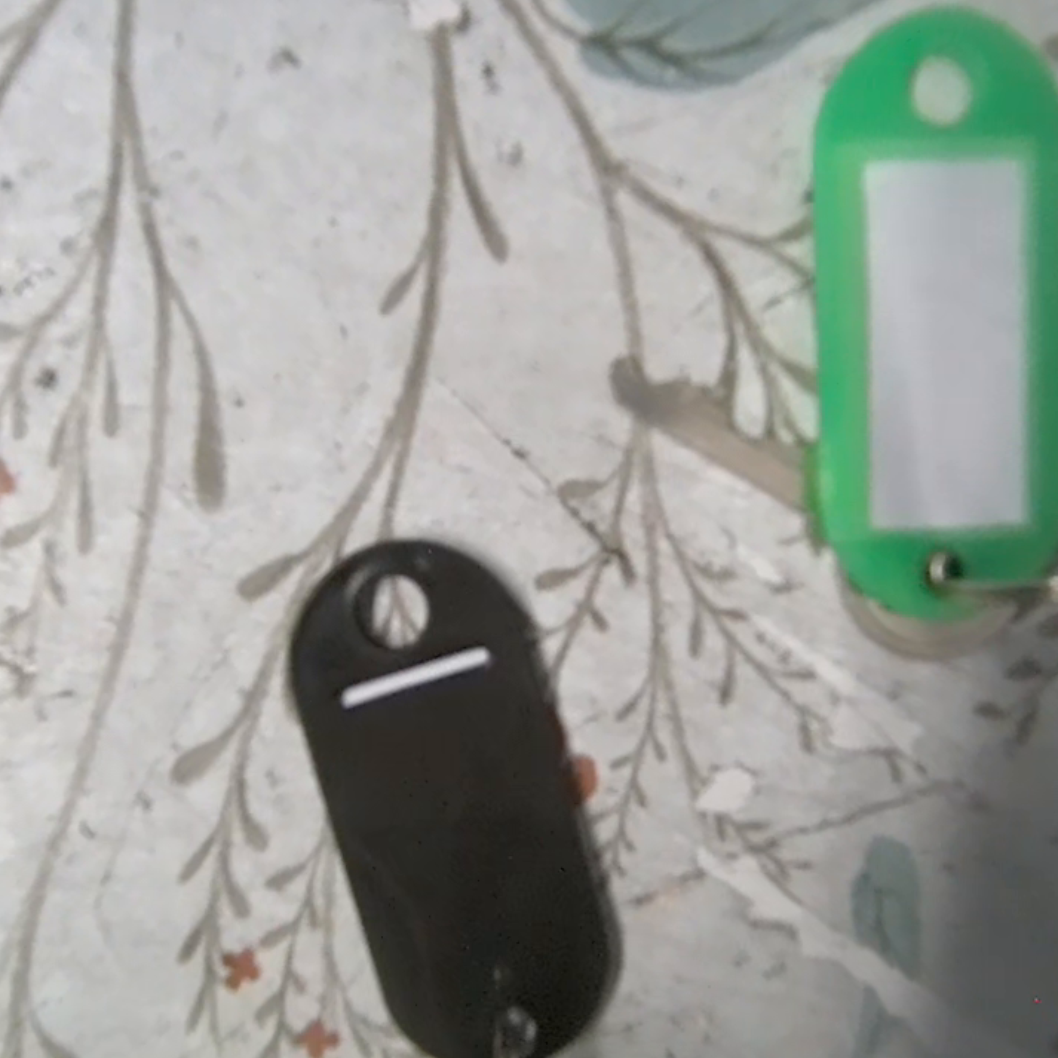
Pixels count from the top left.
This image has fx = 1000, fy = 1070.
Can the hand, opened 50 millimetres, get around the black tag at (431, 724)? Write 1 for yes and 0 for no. 1
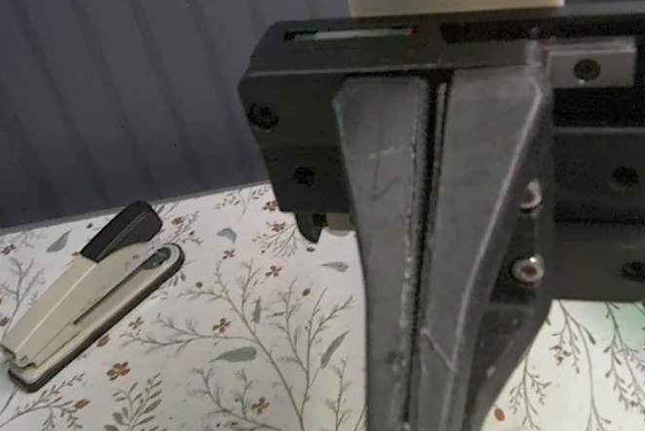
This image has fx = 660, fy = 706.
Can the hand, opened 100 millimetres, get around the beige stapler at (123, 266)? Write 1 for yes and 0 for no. 1
